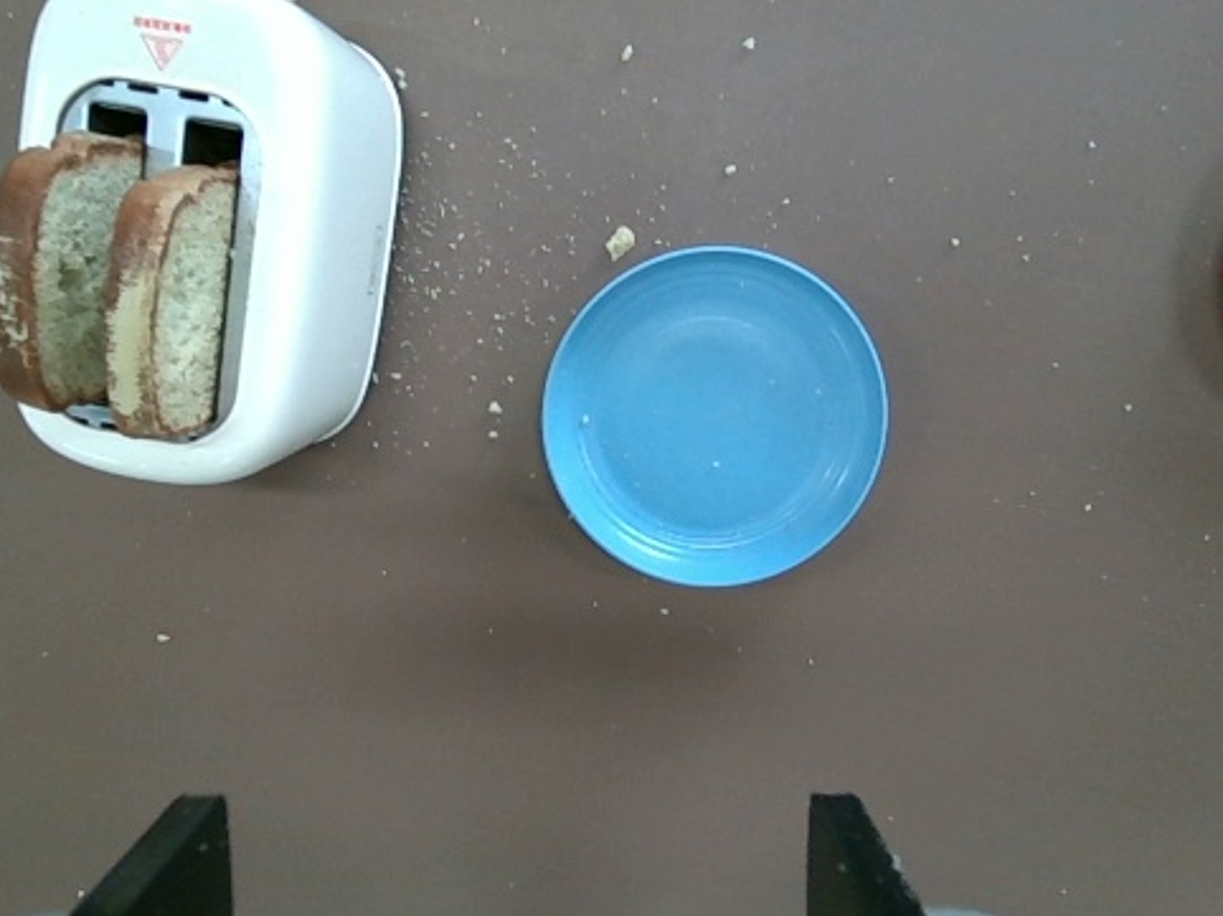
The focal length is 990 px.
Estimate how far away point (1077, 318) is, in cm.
56.8
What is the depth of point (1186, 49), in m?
0.539
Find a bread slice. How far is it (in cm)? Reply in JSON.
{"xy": [59, 191], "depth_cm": 36.0}
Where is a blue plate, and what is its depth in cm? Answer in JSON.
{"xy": [714, 402], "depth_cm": 58.1}
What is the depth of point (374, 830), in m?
0.646
